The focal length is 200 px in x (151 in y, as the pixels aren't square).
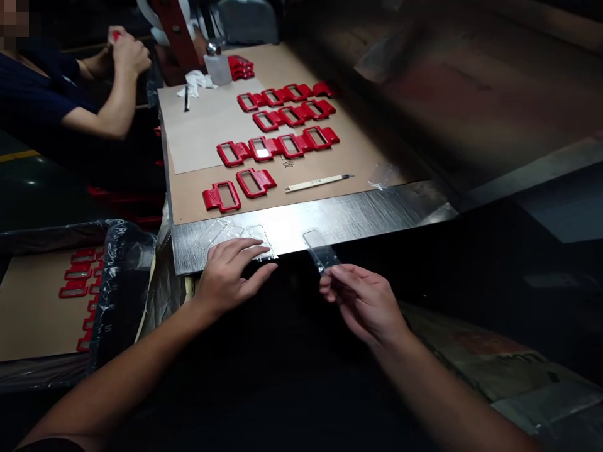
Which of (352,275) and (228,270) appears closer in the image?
(228,270)

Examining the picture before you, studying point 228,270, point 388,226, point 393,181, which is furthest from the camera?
point 393,181

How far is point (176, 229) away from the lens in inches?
14.14

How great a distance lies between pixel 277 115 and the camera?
507 mm

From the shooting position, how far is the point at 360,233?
0.39 meters

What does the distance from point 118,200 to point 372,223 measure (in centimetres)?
110.3

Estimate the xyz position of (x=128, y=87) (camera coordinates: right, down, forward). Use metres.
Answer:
(-0.422, -0.454, 0.409)

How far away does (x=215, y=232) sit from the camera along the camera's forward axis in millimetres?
361

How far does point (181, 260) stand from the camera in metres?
0.33

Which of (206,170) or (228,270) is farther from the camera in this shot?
(206,170)

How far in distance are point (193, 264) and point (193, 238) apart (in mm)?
67

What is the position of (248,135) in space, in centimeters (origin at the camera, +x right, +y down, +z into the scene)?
(-13.4, -30.5, 48.0)

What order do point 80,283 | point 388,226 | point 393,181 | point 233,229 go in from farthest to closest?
1. point 80,283
2. point 393,181
3. point 388,226
4. point 233,229

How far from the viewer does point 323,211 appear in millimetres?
405

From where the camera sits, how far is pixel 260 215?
1.276 ft

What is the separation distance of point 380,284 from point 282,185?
0.29m

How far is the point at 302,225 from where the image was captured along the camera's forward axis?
1.270ft

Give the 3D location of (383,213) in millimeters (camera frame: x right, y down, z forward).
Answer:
(154, -33, 416)

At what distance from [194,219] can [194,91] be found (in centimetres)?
54.0

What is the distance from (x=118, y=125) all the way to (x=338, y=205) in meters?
0.61

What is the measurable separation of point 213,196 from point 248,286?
246 mm

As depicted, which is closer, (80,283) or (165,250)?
(165,250)

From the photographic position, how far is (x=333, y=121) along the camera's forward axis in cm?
52.6
